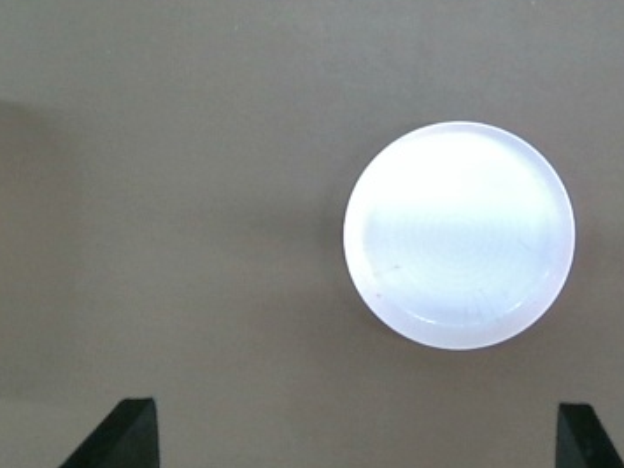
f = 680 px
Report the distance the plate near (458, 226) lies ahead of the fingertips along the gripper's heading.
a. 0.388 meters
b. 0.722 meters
a.
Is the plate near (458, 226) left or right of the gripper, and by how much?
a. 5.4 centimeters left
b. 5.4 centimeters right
b.
